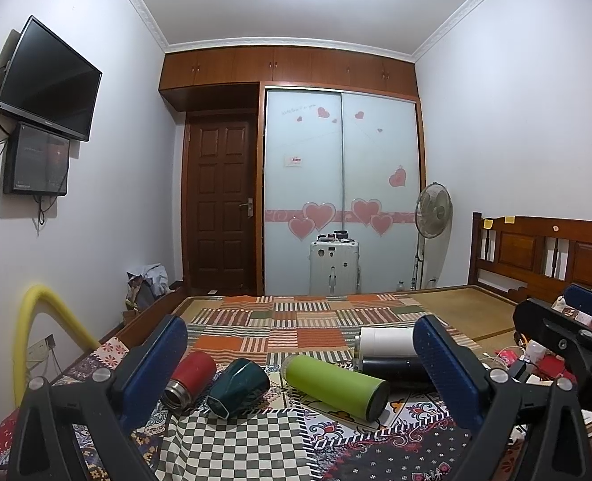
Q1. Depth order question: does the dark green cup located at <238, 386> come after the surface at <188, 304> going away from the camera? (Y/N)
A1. N

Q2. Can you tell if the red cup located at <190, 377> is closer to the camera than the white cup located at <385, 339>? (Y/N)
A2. Y

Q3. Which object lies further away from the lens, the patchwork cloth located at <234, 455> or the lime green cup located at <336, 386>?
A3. lime green cup

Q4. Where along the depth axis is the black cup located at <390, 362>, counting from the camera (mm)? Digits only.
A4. 390

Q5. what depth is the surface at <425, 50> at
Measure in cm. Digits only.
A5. 200.1

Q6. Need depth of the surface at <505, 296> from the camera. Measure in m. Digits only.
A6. 1.314

